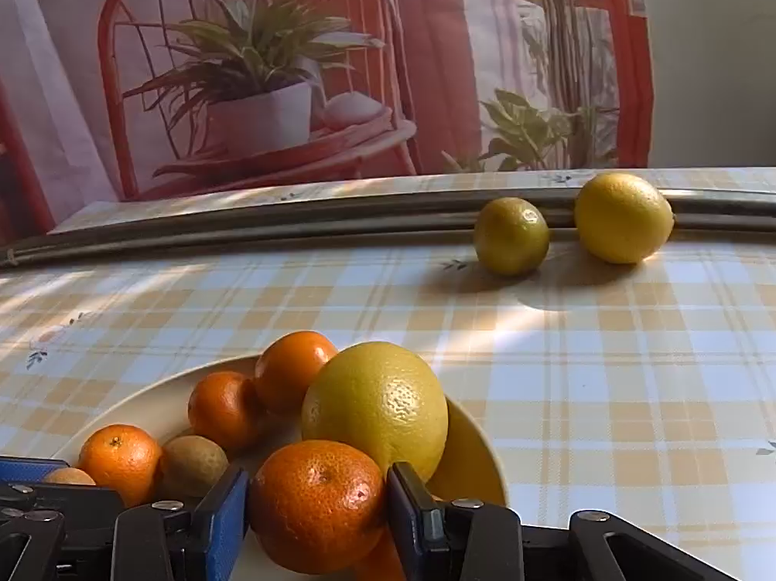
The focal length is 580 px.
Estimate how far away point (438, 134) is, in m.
0.825
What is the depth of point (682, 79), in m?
1.058
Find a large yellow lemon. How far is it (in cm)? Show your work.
Position in the image: (376, 398)
Endpoints: (316, 377), (447, 433)
Apparent span = √((447 − 316)² + (433 − 377)²) = 142 px
Actual span ≈ 5.0 cm
Distance = focal length × actual span / apparent span = 580 × 5.0 / 142 = 20.4 cm
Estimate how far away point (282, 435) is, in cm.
25.0
